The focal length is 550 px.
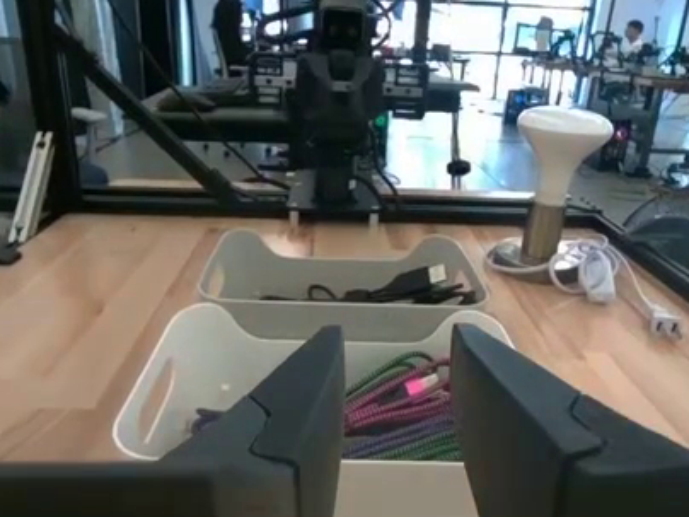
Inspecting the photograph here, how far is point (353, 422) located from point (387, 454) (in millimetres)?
27

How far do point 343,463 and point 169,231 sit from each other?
0.53m

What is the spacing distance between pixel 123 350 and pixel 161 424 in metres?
0.16

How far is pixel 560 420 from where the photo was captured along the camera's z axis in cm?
6.8

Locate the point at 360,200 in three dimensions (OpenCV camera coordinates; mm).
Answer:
(22, -79, 757)

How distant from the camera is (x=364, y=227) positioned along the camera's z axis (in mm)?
735

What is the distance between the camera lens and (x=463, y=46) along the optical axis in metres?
4.90

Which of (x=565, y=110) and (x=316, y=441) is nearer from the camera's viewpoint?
(x=316, y=441)

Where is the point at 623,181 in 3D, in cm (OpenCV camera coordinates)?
(233.4, -64.2, 457.7)

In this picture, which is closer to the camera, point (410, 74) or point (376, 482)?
point (376, 482)

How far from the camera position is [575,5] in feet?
15.35

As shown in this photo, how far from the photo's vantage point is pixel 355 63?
21.61 inches

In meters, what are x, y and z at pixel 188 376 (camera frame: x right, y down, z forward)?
(-0.093, 0.070, 0.331)

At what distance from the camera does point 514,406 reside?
0.247 feet

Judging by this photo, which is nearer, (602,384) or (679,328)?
(602,384)

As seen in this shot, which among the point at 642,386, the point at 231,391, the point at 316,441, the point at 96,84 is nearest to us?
the point at 316,441

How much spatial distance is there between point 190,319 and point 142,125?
456 mm

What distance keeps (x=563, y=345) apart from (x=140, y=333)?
0.36m

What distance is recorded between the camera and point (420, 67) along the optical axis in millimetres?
573

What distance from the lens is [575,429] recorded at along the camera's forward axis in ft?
0.21

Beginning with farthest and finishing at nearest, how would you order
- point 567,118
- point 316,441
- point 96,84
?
point 96,84 → point 567,118 → point 316,441

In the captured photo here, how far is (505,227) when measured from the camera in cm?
75.7

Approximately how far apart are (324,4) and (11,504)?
589 millimetres
